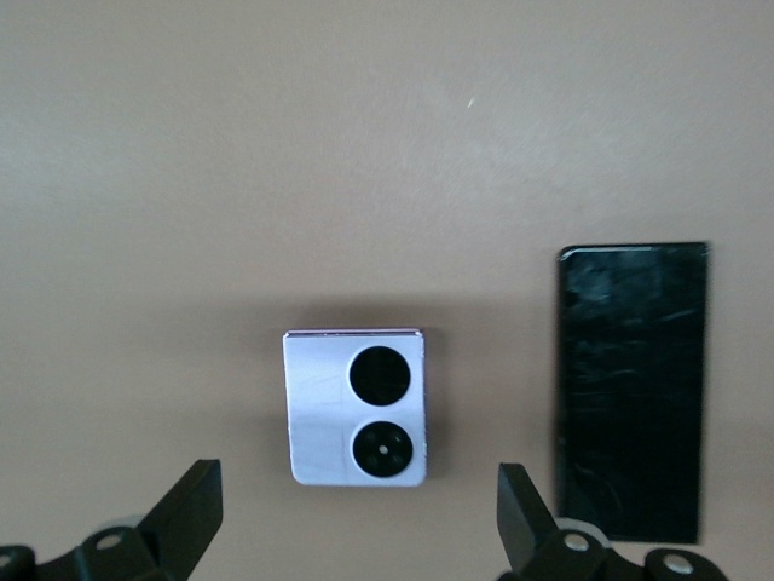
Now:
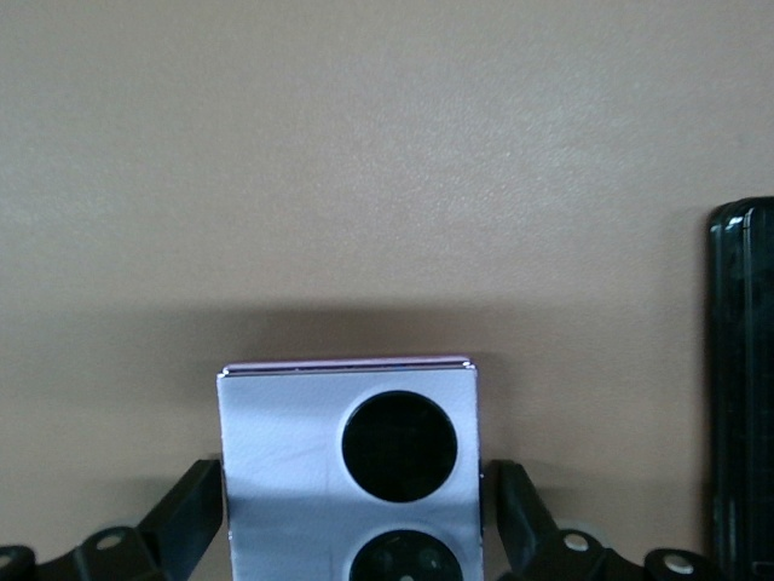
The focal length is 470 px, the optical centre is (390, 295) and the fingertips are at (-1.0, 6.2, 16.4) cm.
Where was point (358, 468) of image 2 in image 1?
[358, 387]
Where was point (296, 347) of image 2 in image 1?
[325, 323]
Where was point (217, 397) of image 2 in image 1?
[280, 350]
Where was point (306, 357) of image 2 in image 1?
[330, 327]
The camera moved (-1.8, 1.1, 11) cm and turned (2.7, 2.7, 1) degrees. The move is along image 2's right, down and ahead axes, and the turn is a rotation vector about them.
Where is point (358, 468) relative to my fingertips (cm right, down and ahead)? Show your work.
Same point in image 1: (358, 387)
Lens distortion: small
With the camera's turn undone = (358, 387) rotated by (-2.7, -2.7, -1) degrees = (337, 411)
Parallax in y = 411 - 468 = -57 px
Pixels from centre = 411 - 295 = 116 px
Depth = (focal length * move down - pixels from centre * move ahead) / parallax = (470 * 1.1 - 116 * 11) / (-57) = (517 - 1276) / (-57) = -759 / (-57) = 13.3 cm
Right of the camera = (x - centre x) * depth / focal length = (358 - 390) * 13.3 / 470 = -0.9 cm
Down from the camera = (y - centre y) * depth / focal length = (468 - 295) * 13.3 / 470 = 4.9 cm
From the fingertips = (right, down, depth) - fingertips = (-0.9, 4.9, 13.3) - (-1.0, 6.2, 16.4) = (0.1, -1.3, -3.1) cm
Between the fingers? maybe
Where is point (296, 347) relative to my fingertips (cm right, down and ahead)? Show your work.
Same point in image 1: (325, 323)
Lens distortion: small
With the camera's turn undone = (325, 323) rotated by (-2.7, -2.7, -1) degrees = (303, 347)
Parallax in x = 303 - 296 = 7 px, too small to triangulate
Depth by eye ≈ 14.4 cm
Right of the camera = (x - centre x) * depth / focal length = (296 - 390) * 14.4 / 470 = -2.9 cm
Down from the camera = (y - centre y) * depth / focal length = (347 - 295) * 14.4 / 470 = 1.6 cm
From the fingertips = (right, down, depth) - fingertips = (-2.9, 1.6, 14.4) - (-1.0, 6.2, 16.4) = (-1.9, -4.6, -2.0) cm
Between the fingers? no
